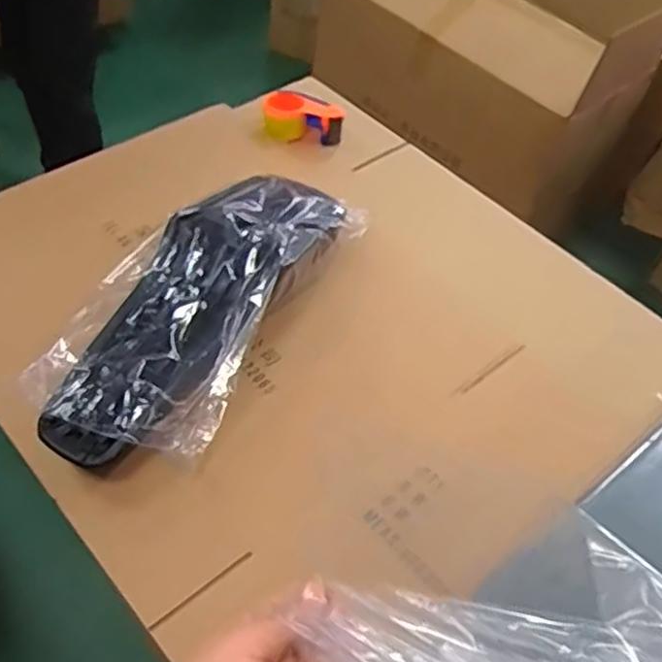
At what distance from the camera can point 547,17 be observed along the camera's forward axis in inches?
66.06

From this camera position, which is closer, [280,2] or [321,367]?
[321,367]

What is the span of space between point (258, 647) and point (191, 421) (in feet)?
1.803

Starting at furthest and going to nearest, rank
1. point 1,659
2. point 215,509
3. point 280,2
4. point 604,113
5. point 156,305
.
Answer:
point 280,2 → point 604,113 → point 1,659 → point 156,305 → point 215,509

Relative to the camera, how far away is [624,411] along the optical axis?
986 millimetres

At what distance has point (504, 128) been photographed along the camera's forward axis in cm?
169.9

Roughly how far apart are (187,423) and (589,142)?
4.143 ft

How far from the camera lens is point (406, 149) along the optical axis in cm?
137.2

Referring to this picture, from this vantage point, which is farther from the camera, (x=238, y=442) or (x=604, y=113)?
(x=604, y=113)

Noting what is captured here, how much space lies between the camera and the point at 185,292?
95.7 cm

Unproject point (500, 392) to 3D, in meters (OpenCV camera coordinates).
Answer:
(0.245, 0.093, 1.017)

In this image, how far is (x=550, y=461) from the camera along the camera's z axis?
93.1 centimetres

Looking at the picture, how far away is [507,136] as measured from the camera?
1.702 meters

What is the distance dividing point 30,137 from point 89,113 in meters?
0.303

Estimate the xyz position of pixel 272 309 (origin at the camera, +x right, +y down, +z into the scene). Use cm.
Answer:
(-8.9, -2.9, 104.0)

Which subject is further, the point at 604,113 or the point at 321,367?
the point at 604,113

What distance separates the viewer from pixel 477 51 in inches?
66.73

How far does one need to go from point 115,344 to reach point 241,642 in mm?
625

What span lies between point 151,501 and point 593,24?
60.99 inches

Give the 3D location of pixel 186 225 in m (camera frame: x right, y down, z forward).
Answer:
(-0.208, -0.147, 1.008)

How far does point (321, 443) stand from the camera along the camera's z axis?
3.036ft

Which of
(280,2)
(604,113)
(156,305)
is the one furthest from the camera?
(280,2)

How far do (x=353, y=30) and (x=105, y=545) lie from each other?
1458mm
